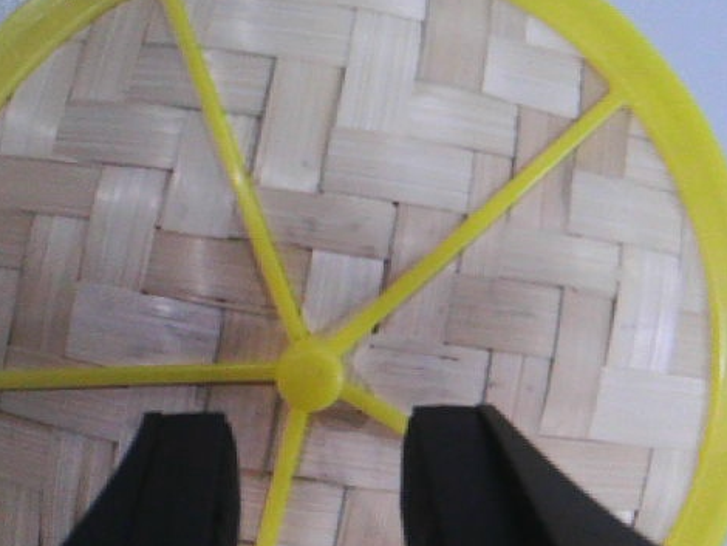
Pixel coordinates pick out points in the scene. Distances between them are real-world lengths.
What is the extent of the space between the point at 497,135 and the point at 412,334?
0.050 m

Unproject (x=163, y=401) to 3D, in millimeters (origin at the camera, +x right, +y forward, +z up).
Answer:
(-44, 165, -28)

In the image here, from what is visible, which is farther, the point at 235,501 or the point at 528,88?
the point at 528,88

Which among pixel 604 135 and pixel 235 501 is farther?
pixel 604 135

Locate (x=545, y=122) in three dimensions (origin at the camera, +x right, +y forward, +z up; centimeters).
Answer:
(4.2, 17.9, 3.5)

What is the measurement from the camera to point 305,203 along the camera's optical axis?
167 mm

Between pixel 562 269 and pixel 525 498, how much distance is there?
9.6cm

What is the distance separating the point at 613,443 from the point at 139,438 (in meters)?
0.120

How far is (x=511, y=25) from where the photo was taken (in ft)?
0.594

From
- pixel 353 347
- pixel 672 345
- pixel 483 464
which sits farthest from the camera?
pixel 672 345

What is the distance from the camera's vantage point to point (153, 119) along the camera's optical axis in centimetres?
17.0

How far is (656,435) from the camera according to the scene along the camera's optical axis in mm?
184

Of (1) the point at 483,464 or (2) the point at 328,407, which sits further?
(2) the point at 328,407

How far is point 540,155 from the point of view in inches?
6.99

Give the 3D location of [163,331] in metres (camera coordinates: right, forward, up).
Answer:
(-0.044, 0.164, -0.013)

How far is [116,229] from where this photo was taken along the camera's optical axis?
0.167m

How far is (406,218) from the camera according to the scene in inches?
6.65

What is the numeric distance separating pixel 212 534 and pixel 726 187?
6.08 inches

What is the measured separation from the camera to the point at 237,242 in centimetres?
16.4

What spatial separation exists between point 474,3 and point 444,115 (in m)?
0.029

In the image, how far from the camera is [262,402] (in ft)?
0.537

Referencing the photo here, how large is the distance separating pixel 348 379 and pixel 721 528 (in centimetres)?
10.0

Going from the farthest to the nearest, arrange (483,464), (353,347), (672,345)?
(672,345) → (353,347) → (483,464)
